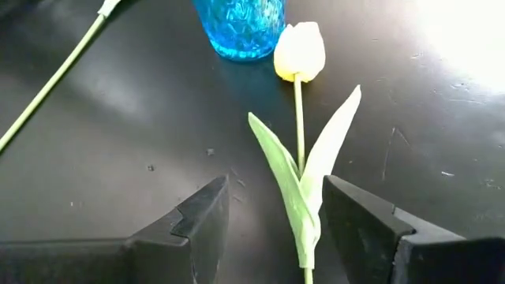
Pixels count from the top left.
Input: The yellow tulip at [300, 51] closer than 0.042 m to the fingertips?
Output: nope
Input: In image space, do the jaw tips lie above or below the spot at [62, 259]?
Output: above
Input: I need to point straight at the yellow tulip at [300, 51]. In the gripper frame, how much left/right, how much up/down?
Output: 0.017 m right and 0.052 m up
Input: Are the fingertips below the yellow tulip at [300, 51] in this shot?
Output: yep
